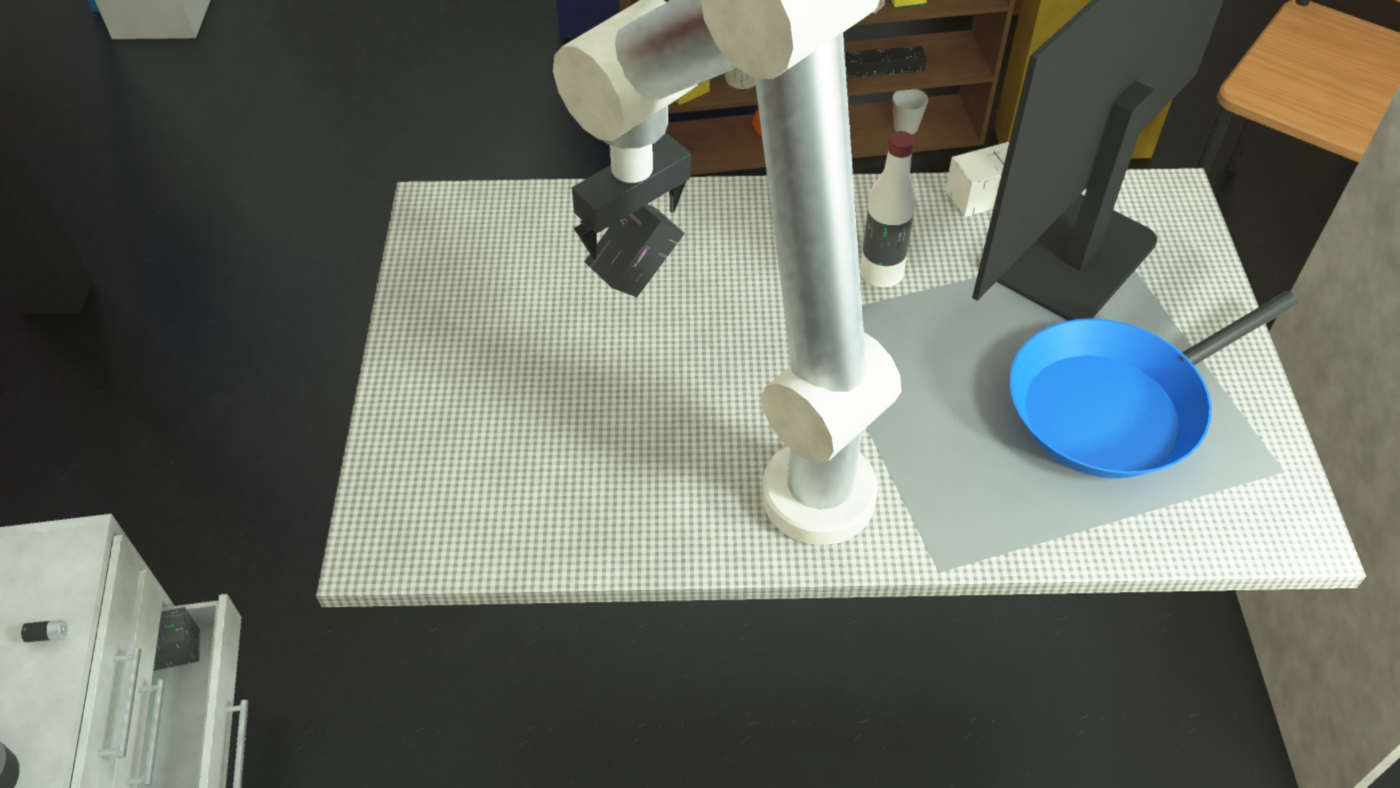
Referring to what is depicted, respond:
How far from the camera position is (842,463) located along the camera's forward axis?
1362 millimetres

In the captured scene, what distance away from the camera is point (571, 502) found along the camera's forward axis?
1.478m

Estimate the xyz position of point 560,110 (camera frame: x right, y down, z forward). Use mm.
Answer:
(-353, -717, 3162)

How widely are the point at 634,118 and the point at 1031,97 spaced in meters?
0.401

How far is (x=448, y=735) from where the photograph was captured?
2.132 m

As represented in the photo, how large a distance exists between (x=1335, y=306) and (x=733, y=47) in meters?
1.320

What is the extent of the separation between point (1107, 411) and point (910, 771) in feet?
2.711

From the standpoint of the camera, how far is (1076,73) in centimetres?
132.9

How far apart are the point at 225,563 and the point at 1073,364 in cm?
159.9

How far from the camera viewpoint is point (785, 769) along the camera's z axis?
209.1 cm

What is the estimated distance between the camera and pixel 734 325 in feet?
5.411

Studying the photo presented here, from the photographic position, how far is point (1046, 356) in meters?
1.591

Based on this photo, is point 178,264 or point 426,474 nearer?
point 426,474

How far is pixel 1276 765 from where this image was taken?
2090 mm

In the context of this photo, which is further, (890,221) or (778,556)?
(890,221)

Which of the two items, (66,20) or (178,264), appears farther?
(66,20)

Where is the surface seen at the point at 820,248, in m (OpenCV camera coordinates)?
(0.110, -0.133, 1.141)

